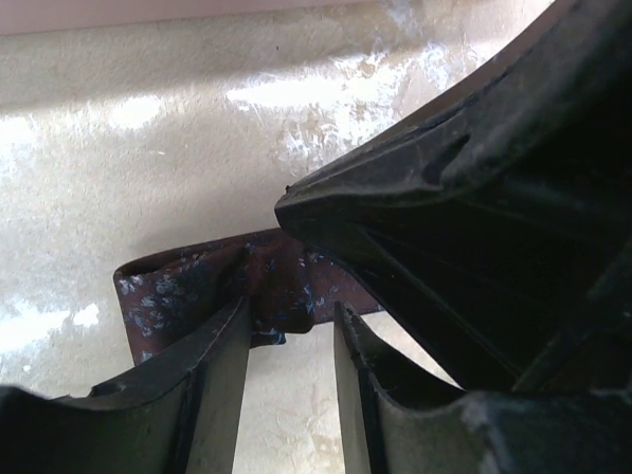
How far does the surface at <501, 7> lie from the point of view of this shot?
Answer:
202 mm
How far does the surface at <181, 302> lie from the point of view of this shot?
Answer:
127 mm
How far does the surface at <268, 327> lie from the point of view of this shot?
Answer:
151 mm
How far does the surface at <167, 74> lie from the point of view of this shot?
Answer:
147 mm
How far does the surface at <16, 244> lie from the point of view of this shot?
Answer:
134 mm
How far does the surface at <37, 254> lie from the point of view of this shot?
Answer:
137 mm
